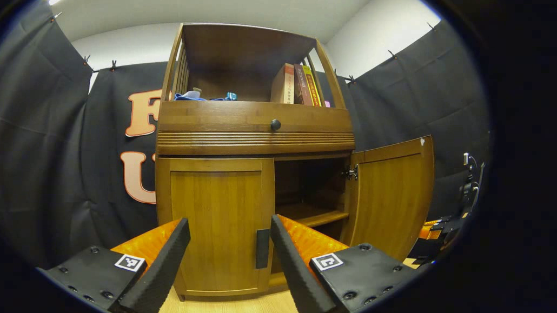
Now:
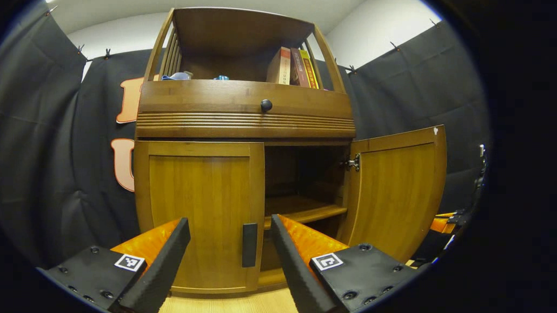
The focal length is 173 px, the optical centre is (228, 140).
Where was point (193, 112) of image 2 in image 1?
[210, 131]
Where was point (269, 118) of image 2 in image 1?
[277, 136]
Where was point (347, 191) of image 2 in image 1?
[349, 198]
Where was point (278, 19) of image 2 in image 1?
[281, 35]
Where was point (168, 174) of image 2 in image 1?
[188, 188]
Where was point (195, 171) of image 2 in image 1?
[213, 184]
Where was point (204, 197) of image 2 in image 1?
[221, 208]
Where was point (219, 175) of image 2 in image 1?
[234, 188]
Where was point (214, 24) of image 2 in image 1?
[221, 41]
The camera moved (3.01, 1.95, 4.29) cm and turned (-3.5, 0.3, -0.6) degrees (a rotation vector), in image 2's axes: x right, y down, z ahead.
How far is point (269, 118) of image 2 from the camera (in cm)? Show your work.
Match in image 1: (277, 136)
Lens distortion: small
With the camera's turn undone = (277, 136) rotated by (3.5, -0.3, 0.6) degrees = (276, 126)
Shift in y = 126 − 118 = 8 px, too small to triangulate
Depth ≈ 37.1 cm
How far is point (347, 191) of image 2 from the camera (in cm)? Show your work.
Match in image 1: (349, 198)
Lens distortion: too large to triangulate
Depth ≈ 38.8 cm
